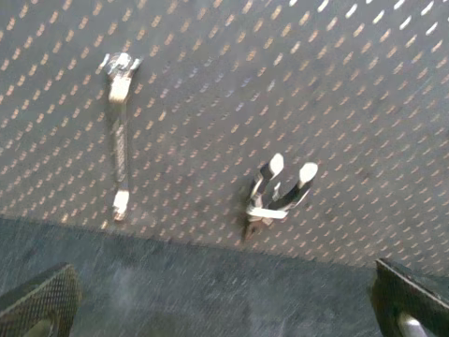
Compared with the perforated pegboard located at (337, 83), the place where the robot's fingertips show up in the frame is lower.
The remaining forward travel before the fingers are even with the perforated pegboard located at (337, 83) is 9 in.
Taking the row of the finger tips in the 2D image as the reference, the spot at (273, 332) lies below it.
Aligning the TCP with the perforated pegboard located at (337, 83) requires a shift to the right.
